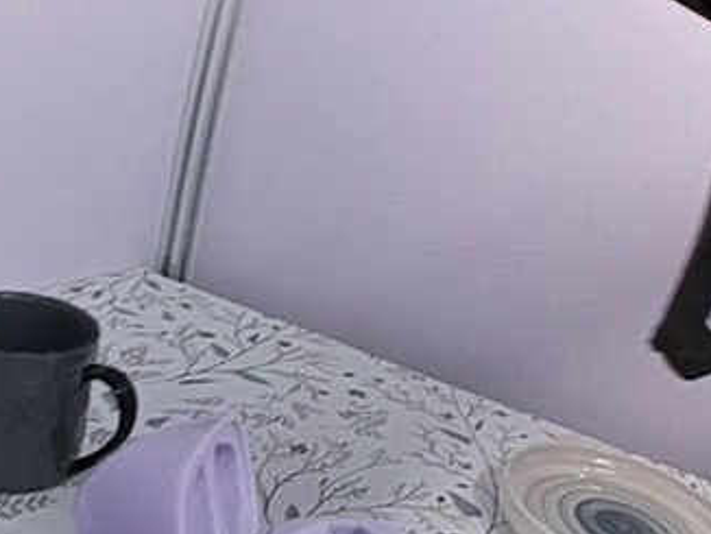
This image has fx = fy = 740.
checking depth order, the spot at (661,229) or the spot at (581,511) nearer the camera? Use a full sentence.
Answer: Checking the spot at (661,229) against the spot at (581,511), the one with less depth is the spot at (581,511).
From this vantage point, how far off is the spot at (247,70)? Round it. Tell me briefly.
Answer: The spot at (247,70) appears at a camera distance of 79cm.
Check which of the spot at (328,495) and the spot at (707,491) is farther from the camera. Use a full sentence.
Answer: Depth comparison of the spot at (328,495) and the spot at (707,491): the farther is the spot at (707,491).
The spot at (223,517) — depth? Round it. Use a full sentence.
Answer: The distance from the camera to the spot at (223,517) is 8cm.
